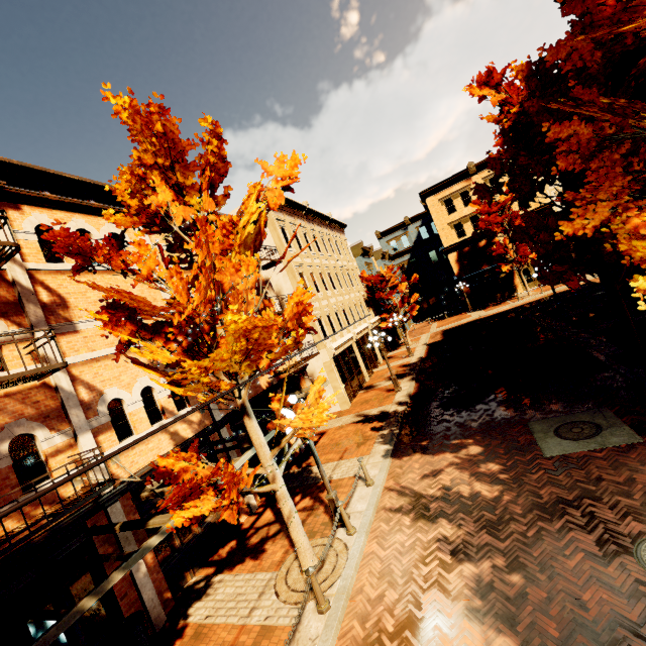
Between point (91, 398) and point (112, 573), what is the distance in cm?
465

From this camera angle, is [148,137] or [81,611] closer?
[81,611]

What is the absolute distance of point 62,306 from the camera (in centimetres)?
830

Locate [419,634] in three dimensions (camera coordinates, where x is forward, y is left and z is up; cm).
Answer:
(531, -159, -512)

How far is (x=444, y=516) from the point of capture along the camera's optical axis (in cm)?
767

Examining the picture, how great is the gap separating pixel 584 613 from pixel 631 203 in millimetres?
6369

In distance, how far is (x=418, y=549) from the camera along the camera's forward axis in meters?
7.01

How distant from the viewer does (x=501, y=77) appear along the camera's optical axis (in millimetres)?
9930

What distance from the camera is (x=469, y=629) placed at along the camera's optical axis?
200 inches

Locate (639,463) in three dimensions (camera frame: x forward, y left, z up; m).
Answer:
(6.93, -6.79, -3.02)

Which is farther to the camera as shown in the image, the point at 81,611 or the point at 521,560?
the point at 521,560

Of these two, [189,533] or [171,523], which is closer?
[171,523]

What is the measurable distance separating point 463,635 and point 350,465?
22.3ft

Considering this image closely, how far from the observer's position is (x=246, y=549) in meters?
9.26

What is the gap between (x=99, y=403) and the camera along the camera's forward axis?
825 centimetres

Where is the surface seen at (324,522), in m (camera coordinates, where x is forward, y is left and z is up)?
(9.08, -0.04, -5.60)

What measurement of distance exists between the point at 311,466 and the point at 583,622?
945 cm

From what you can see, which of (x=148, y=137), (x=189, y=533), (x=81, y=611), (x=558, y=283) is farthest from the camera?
(x=558, y=283)

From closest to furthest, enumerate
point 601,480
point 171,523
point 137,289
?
point 171,523
point 601,480
point 137,289

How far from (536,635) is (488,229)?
33.4 m

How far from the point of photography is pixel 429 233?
49062 millimetres

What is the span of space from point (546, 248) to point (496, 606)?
1045 centimetres

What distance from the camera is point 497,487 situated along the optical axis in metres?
7.93
